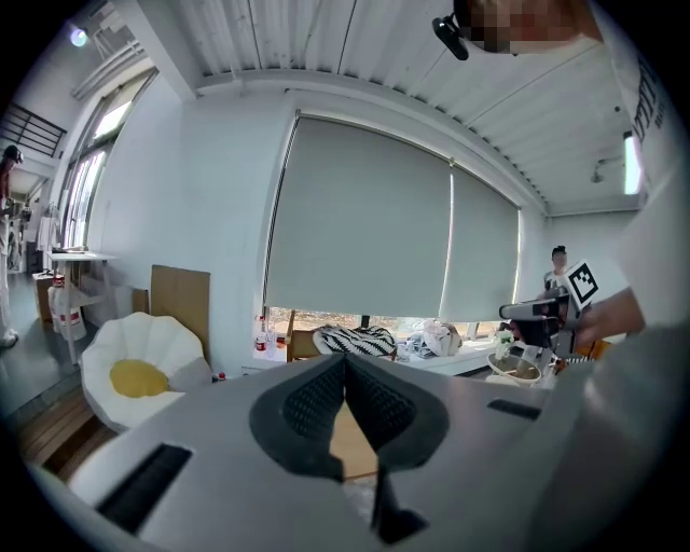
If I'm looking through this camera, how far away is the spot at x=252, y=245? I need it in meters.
1.024 m
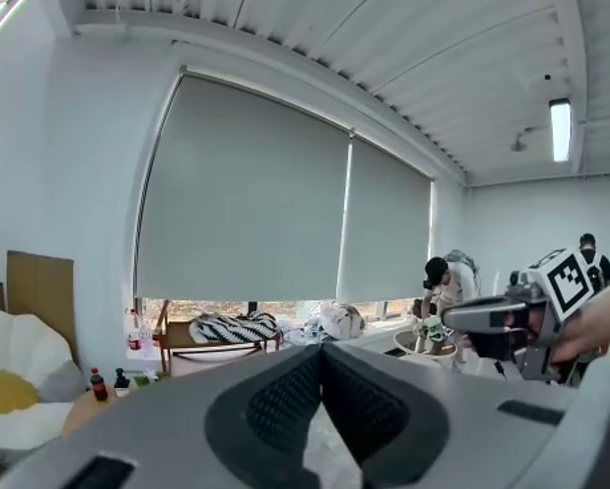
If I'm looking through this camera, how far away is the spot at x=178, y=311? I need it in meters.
1.459 m
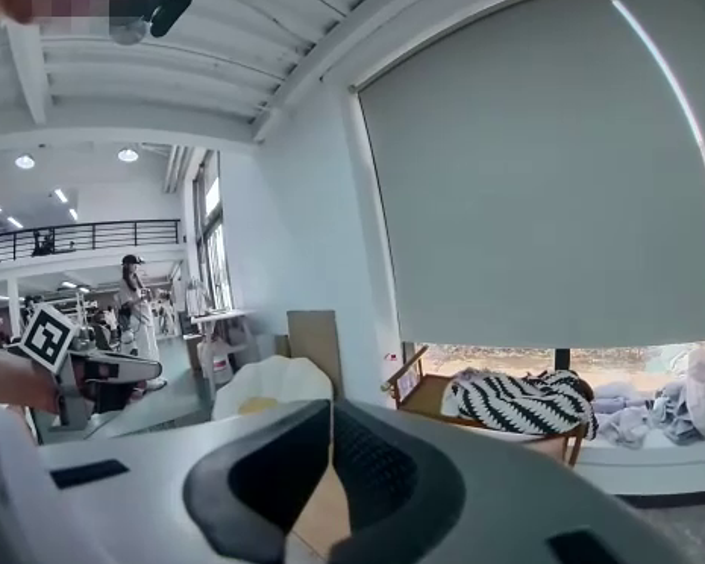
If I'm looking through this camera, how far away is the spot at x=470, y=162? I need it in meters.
1.019 m
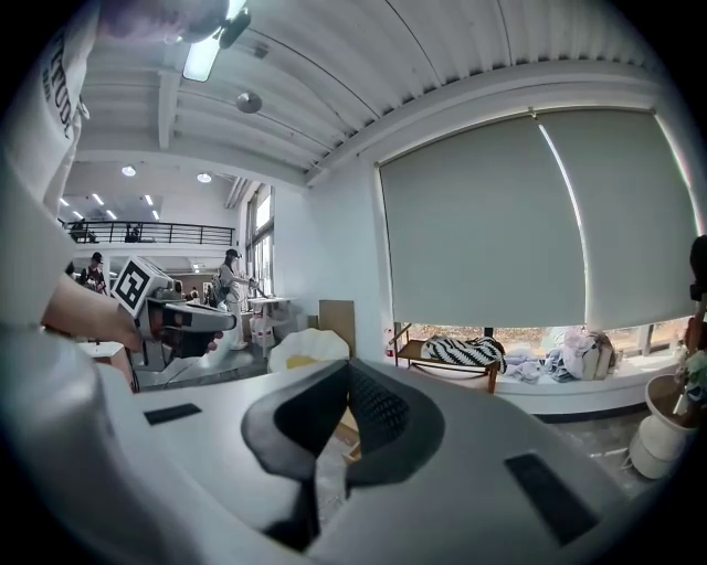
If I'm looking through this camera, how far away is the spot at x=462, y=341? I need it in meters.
1.040 m
